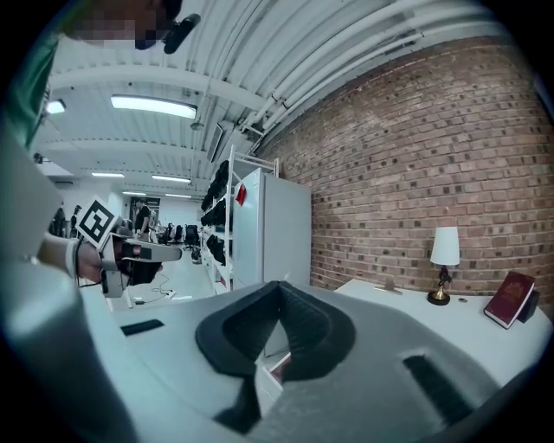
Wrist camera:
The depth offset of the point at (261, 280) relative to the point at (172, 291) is -82 cm.
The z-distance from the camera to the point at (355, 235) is 88 cm.
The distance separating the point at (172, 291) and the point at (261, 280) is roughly 200 cm.
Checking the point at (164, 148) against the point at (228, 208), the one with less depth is the point at (228, 208).
